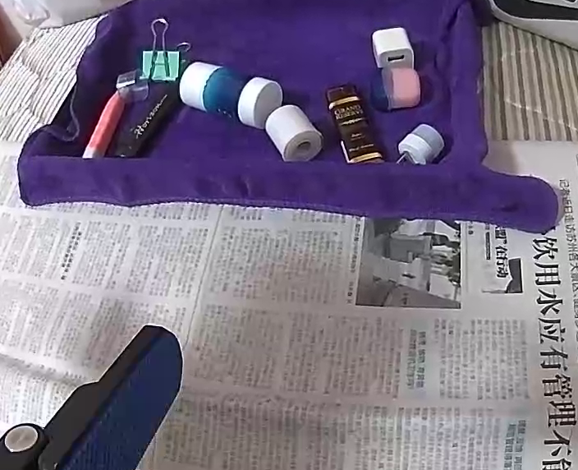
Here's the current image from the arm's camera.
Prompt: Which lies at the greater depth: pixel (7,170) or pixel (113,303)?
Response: Pixel (7,170).

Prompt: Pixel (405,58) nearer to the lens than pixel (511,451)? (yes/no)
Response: No.

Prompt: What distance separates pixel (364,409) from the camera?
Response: Approx. 25.4cm.

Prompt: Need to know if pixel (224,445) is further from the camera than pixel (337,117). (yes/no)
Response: No.

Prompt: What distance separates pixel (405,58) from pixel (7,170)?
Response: Approx. 36.7cm.

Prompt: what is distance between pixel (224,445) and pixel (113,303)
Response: Approx. 12.4cm.

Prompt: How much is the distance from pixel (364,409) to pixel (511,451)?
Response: Approx. 8.0cm.

